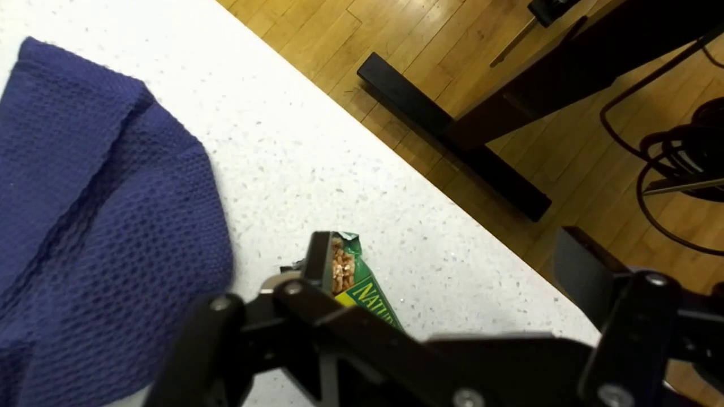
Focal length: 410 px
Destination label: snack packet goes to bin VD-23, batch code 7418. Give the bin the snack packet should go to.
Bin VD-23

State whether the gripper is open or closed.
It is open.

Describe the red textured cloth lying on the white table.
The textured cloth on the white table is blue, not red.

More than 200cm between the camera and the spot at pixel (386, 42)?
no

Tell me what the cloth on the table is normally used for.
It is normally used for wiping or drying things.

